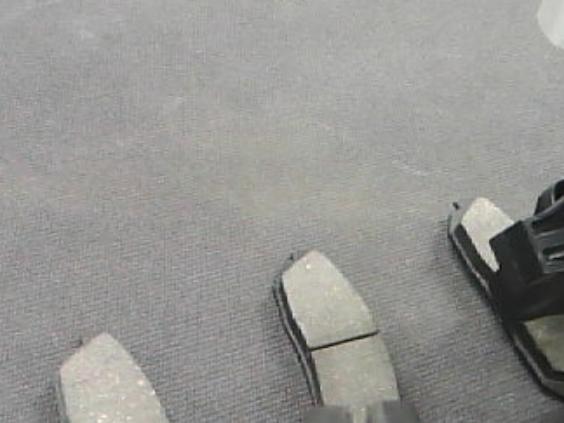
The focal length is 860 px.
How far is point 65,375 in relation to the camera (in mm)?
330

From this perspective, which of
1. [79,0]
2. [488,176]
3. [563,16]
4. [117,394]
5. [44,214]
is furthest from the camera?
[79,0]

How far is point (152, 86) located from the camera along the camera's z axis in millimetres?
455

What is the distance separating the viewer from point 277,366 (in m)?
0.356

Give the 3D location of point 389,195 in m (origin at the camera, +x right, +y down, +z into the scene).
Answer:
(0.053, -0.008, 0.426)

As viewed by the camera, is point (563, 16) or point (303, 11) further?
point (303, 11)

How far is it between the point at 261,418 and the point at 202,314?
0.177ft

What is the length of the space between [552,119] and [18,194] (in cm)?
28.6

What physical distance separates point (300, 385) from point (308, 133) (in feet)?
0.486

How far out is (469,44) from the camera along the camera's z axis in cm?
51.5

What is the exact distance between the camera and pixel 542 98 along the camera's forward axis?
1.611ft

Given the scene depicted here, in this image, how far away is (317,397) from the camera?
0.340 m

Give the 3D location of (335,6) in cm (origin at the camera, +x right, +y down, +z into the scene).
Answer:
(3.2, -12.3, 52.2)

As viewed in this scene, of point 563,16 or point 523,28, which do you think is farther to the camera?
point 523,28

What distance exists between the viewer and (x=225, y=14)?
1.644ft

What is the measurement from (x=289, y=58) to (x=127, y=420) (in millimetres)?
239

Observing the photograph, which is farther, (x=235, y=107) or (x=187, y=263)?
(x=235, y=107)

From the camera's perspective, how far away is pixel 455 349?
0.371m

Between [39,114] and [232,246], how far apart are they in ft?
0.393

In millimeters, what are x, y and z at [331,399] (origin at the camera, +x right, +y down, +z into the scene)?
(19, 74, 334)

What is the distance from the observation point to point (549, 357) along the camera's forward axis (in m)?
0.355

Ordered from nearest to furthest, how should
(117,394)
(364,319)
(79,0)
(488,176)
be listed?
(117,394)
(364,319)
(488,176)
(79,0)

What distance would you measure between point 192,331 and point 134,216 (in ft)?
0.219
